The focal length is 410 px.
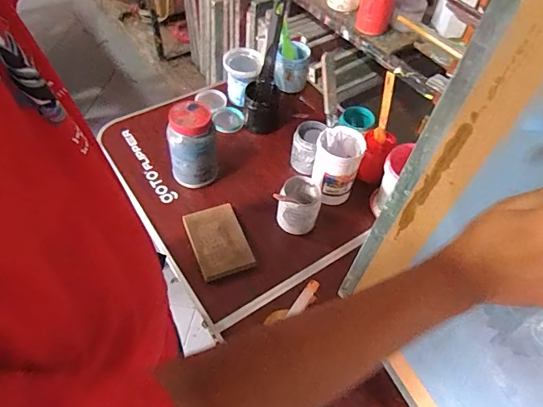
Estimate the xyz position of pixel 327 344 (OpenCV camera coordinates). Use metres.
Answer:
(0.043, 0.108, 0.319)

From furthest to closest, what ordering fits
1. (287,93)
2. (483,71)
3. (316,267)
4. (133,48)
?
(133,48) > (287,93) > (316,267) > (483,71)

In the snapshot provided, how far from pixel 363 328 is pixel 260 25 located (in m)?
1.395

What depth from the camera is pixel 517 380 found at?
42.6 centimetres

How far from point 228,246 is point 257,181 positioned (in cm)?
18.8

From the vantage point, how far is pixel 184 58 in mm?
2095

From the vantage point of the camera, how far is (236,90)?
1055 millimetres

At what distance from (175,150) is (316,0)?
2.629 feet

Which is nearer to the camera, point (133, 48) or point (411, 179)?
point (411, 179)

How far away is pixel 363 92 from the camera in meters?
1.336

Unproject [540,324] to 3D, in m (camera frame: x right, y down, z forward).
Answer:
(0.245, 0.110, 0.379)

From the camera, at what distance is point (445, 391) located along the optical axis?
0.542 m

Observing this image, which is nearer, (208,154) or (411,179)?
(411,179)

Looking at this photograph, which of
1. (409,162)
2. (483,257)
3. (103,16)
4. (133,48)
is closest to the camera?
(483,257)

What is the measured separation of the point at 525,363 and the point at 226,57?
2.898 ft

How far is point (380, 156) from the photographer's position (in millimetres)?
902

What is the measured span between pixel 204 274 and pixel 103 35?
200.8 cm

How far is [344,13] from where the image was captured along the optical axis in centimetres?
125.5

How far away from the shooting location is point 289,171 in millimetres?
970

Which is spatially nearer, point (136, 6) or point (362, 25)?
point (362, 25)

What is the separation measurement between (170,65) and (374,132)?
1.536m

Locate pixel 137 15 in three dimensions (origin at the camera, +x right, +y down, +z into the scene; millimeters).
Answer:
(-760, -1061, 2341)

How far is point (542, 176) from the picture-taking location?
1.107 ft
